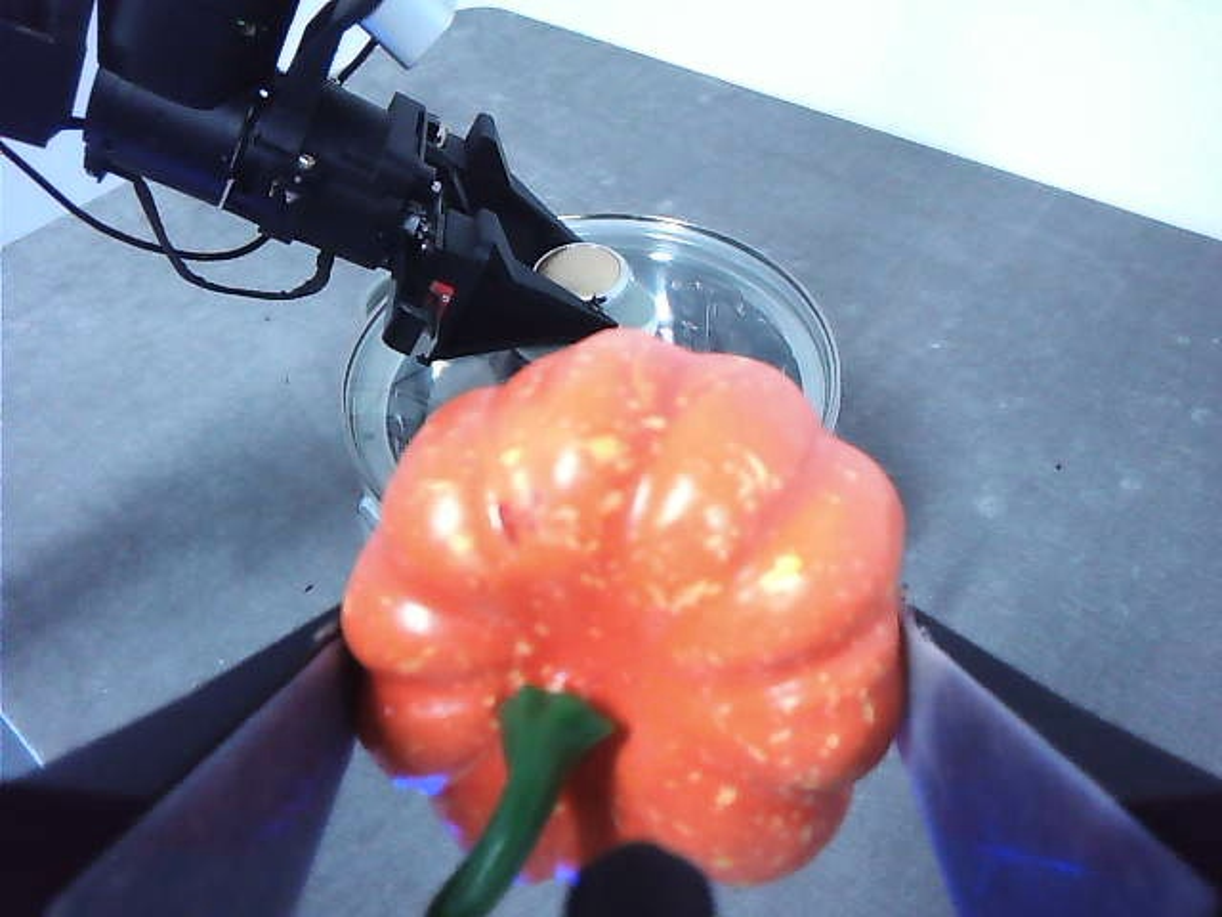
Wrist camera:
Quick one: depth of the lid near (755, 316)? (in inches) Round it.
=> 18 in
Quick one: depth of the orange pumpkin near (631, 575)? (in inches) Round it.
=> 4 in
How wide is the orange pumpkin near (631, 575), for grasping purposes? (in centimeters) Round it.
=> 7 cm
